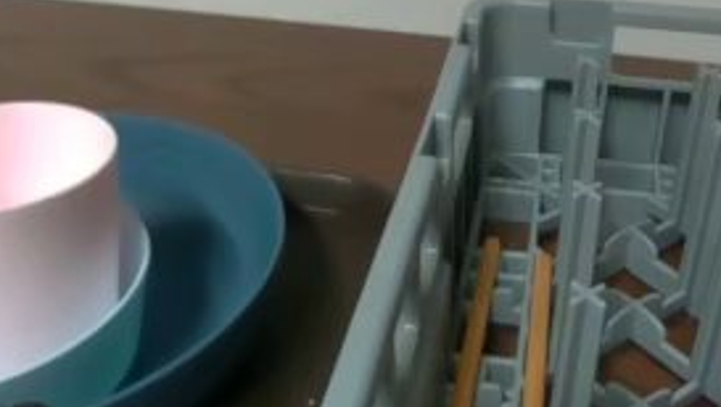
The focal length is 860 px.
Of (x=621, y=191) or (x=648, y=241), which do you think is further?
(x=621, y=191)

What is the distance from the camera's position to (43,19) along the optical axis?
0.653 meters

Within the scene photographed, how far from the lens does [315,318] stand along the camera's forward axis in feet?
1.190

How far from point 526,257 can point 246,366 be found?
0.123m

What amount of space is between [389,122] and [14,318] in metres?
0.261

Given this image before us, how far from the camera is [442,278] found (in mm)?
295

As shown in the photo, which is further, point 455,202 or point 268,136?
point 268,136

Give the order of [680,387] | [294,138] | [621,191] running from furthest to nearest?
[294,138]
[621,191]
[680,387]

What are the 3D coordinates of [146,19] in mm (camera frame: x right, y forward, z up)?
(-155, 650, 136)

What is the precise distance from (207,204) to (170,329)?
71 millimetres

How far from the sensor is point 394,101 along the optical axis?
53.3 centimetres

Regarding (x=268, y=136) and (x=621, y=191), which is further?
(x=268, y=136)

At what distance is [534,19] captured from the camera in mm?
407

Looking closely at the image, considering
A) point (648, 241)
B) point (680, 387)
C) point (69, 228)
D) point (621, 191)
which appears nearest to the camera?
point (69, 228)

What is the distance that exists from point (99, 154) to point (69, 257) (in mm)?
48

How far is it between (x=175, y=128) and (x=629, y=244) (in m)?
0.216

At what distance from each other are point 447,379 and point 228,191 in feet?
0.474

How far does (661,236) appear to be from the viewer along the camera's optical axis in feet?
1.273

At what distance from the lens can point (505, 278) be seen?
14.02 inches

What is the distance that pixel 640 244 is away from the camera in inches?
14.81

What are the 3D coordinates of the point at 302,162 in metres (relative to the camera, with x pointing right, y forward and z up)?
(-0.030, 0.477, 0.023)

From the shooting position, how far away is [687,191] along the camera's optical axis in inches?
15.40

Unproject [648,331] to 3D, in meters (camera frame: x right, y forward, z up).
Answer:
(0.114, 0.329, -0.051)
